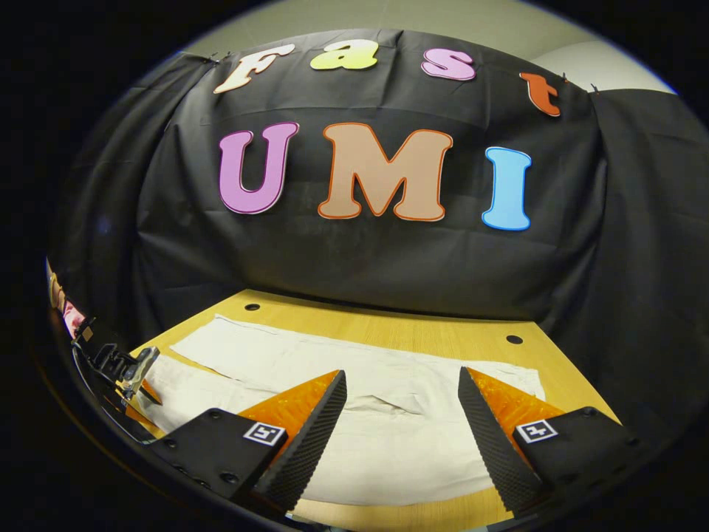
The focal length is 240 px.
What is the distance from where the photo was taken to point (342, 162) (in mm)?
542

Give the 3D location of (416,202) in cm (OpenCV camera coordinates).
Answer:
(15.1, -18.1, 55.5)

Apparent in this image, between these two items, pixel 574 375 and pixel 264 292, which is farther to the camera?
pixel 264 292

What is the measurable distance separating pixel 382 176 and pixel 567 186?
1.923ft

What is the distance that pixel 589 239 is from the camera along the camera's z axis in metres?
0.49

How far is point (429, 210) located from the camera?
1.829ft

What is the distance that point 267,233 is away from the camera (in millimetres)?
629

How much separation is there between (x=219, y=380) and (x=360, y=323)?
16.28 inches

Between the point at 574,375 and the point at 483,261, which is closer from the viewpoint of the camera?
the point at 574,375

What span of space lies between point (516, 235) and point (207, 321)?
0.92 m

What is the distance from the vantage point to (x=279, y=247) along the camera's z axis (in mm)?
643

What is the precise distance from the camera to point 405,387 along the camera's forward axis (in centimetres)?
37.7

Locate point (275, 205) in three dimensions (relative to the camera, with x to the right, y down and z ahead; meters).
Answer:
(-0.219, -0.184, 0.597)

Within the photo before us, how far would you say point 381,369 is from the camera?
1.435 feet

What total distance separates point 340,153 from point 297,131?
15.1 centimetres

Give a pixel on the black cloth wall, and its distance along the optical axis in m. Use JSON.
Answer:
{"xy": [386, 267], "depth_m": 0.629}

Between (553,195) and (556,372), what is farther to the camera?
(553,195)

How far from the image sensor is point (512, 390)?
0.09 metres
